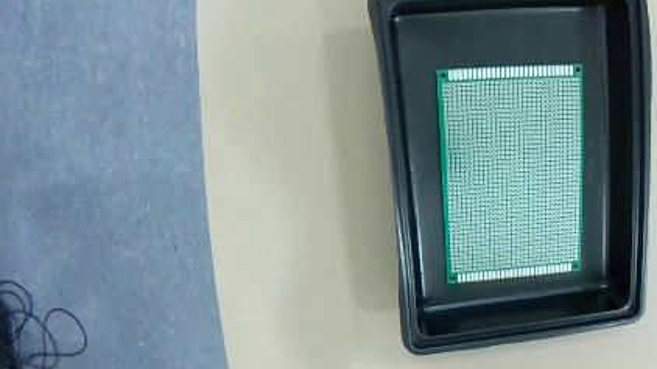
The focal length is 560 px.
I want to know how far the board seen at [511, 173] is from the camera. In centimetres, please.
about 30.0cm
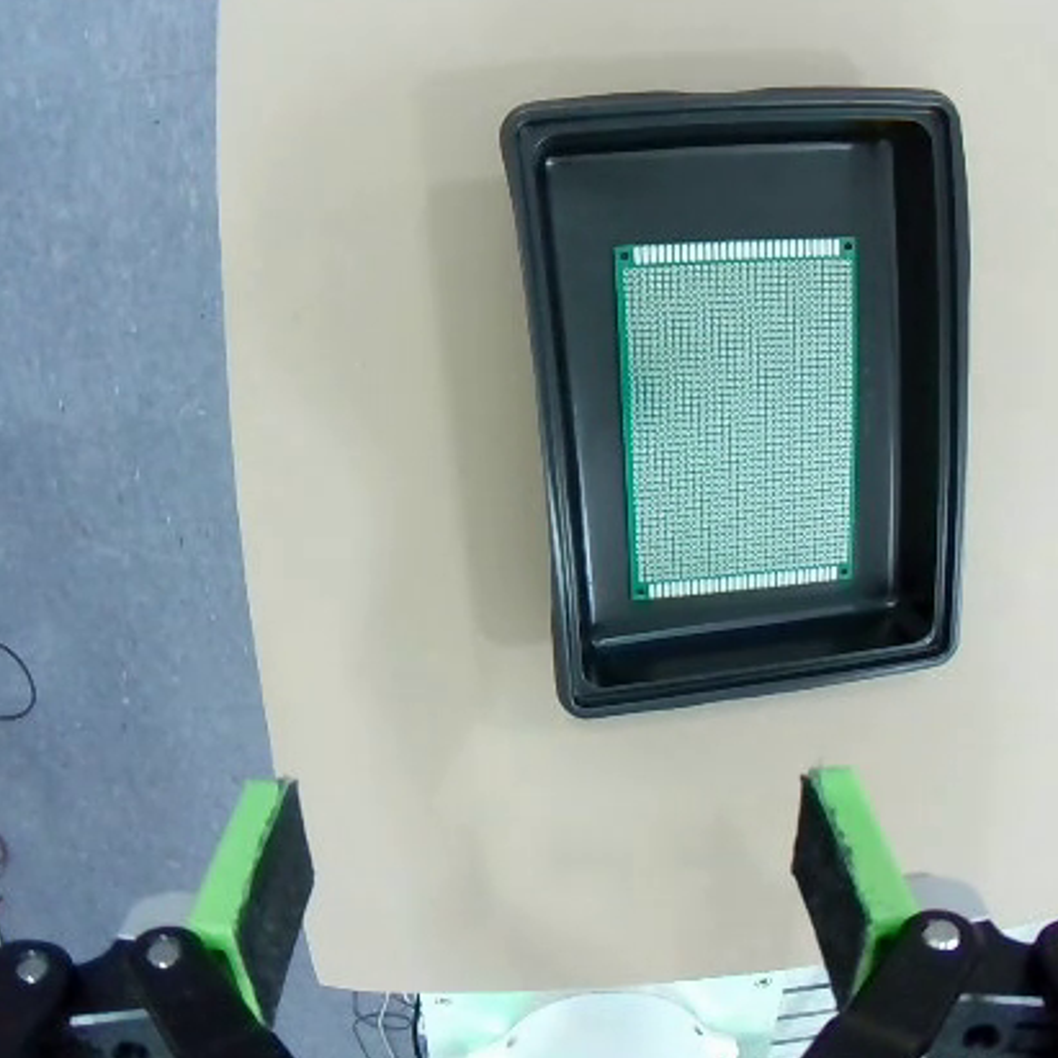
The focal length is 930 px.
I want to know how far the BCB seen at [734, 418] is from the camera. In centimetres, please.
about 30.0cm
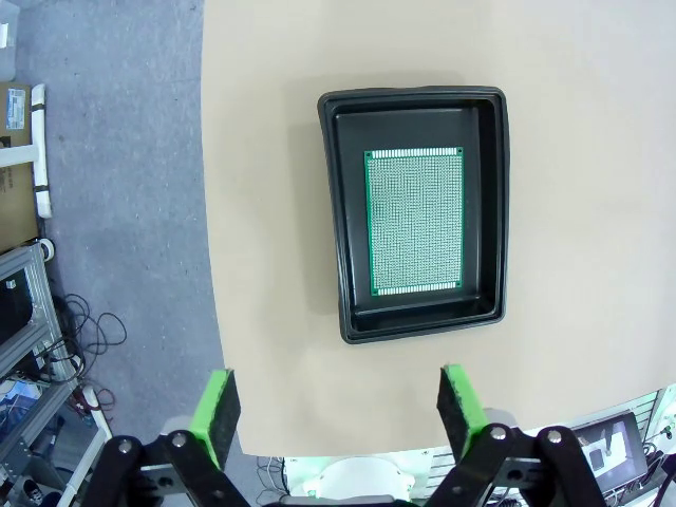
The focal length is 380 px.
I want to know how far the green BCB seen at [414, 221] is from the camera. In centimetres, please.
about 30.0cm
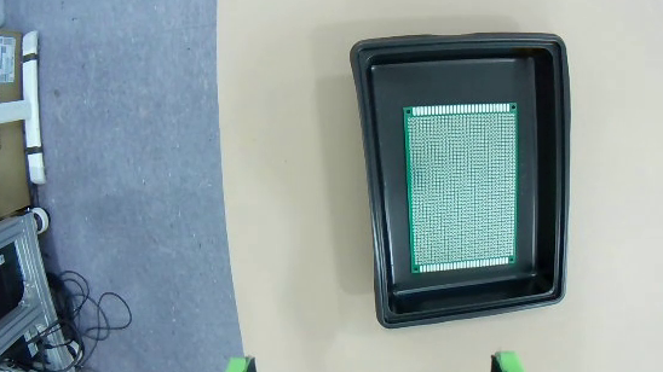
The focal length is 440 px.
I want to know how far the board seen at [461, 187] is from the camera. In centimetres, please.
about 30.0cm
